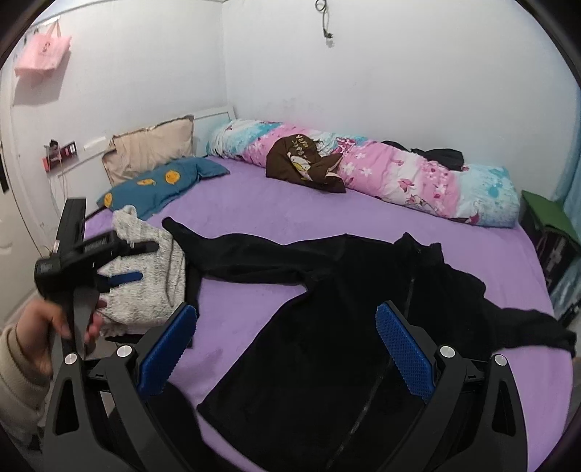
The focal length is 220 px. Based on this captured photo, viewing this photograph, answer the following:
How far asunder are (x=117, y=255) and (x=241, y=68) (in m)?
1.84

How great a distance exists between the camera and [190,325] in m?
0.11

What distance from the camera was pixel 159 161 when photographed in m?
1.13

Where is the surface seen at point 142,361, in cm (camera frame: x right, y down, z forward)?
(-5.6, 4.5, 6.7)

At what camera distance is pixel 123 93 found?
89.1 cm

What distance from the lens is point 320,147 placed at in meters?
1.13

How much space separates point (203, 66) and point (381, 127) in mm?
1414

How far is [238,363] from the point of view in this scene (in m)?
0.40

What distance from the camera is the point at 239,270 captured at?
0.59m

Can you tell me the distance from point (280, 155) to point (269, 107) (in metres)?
0.69

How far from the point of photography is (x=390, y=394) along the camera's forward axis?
0.33 m

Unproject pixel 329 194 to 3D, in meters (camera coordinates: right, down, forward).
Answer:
(0.194, -0.237, 0.986)

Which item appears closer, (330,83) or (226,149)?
(330,83)

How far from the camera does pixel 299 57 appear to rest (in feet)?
3.61

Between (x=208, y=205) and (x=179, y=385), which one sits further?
(x=208, y=205)

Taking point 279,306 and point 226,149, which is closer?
point 279,306

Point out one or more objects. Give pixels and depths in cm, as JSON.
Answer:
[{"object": "sleeve", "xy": [236, 258], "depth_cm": 62.5}, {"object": "purple bed", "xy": [254, 211], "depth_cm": 89.4}, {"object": "black zip jacket", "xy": [327, 327], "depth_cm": 46.5}]

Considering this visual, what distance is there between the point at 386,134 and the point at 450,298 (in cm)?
106.9
